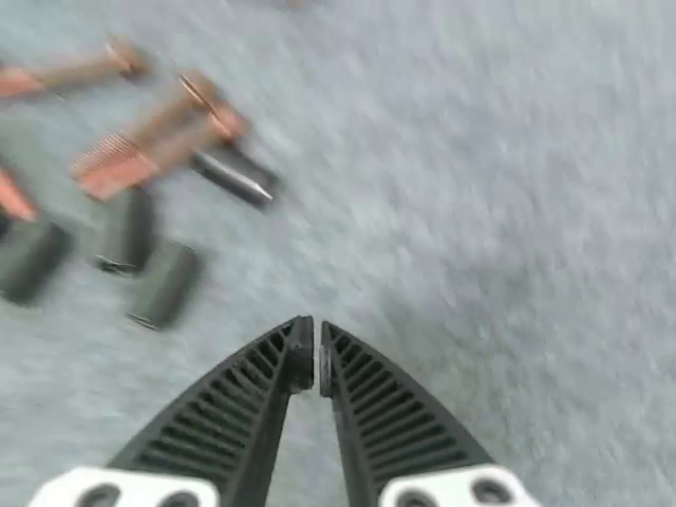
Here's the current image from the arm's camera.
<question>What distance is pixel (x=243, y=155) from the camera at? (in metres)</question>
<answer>0.215 m.</answer>
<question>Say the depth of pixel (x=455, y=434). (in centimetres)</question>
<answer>8.8 cm.</answer>
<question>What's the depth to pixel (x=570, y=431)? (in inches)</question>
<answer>8.3 in.</answer>
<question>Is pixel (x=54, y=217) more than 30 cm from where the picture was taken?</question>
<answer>No.</answer>
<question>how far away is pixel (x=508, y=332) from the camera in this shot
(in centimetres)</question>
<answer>22.3 cm.</answer>
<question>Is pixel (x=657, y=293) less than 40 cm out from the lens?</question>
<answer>Yes.</answer>
